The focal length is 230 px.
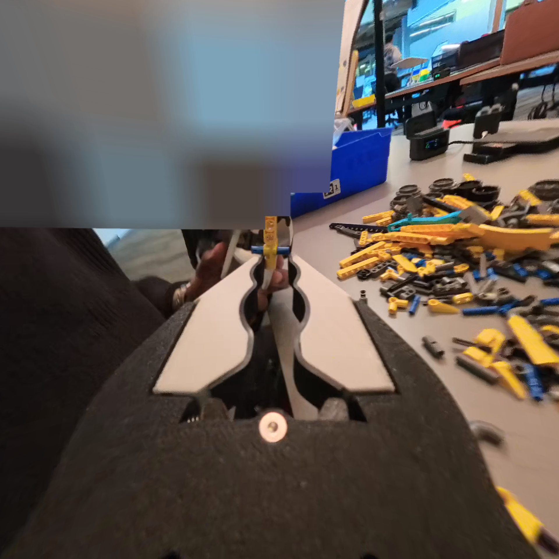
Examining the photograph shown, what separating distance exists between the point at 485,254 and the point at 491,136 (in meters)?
0.46

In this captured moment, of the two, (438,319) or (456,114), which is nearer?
(438,319)

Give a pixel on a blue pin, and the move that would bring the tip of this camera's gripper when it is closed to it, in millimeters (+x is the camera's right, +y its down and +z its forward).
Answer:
[282, 250], offset (2, -3, -12)

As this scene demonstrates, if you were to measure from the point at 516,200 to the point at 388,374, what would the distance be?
0.40m

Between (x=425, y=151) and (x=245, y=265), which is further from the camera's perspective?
(x=425, y=151)

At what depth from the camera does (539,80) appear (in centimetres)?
148.7

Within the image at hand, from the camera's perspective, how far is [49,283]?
0.547 feet

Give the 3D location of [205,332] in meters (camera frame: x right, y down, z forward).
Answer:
(-0.026, 0.018, 0.081)

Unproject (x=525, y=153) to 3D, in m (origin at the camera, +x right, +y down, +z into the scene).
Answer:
(0.458, -0.235, 0.436)

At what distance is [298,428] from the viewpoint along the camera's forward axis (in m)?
0.05

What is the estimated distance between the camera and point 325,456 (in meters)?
0.05

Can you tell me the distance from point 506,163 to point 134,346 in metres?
0.64

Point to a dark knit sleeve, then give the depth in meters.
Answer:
(60, 332), 0.151 meters

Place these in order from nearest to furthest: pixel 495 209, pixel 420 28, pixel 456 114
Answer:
pixel 495 209
pixel 456 114
pixel 420 28

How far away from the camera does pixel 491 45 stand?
7.265 feet

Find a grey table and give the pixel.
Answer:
(402, 330)

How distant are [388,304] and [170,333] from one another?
21.3cm

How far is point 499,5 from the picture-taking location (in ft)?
14.59

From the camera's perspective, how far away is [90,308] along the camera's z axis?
0.614 feet

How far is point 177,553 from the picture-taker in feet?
0.12
